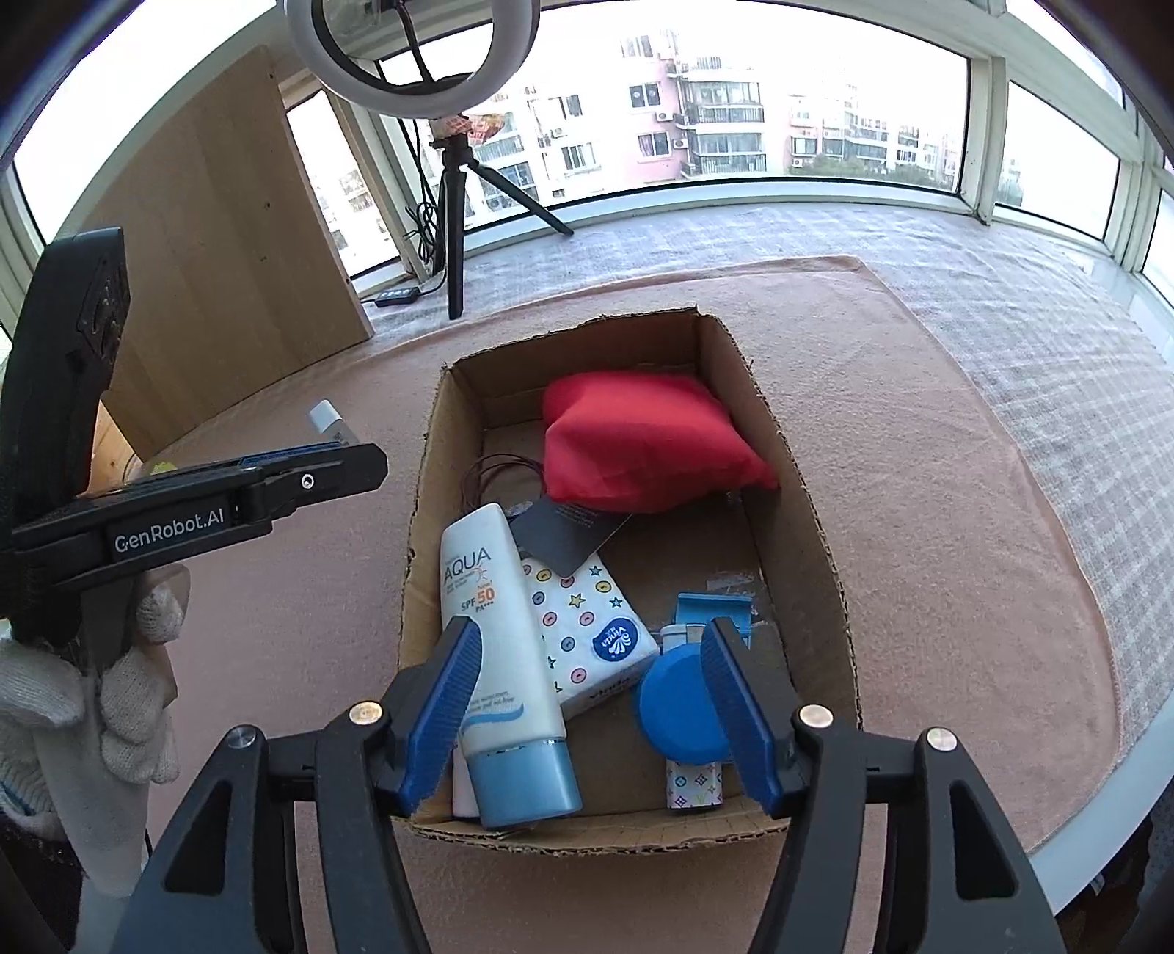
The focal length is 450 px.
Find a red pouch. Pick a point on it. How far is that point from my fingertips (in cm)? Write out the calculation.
Where the fingertips would meet: at (592, 634), depth ~ 12.9 cm
Red pouch: at (643, 441), depth ~ 19.4 cm
Ahead = object depth - fingertip depth = 19.4 - 12.9 = 6.5 cm
Right of the fingertips ~ 2.2 cm
Down from the fingertips ~ -6.6 cm
Distance = sqrt(ahead**2 + right**2 + down**2) = sqrt(6.5**2 + 2.2**2 + (-6.6)**2) = 9.5 cm
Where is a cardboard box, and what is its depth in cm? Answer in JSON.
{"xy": [797, 507], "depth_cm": 17.5}
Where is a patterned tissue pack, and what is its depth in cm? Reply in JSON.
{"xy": [580, 621], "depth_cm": 18.8}
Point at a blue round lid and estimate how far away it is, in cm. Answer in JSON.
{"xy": [679, 709], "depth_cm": 15.5}
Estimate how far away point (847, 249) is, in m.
0.38
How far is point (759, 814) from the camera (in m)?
0.13
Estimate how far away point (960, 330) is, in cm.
28.9
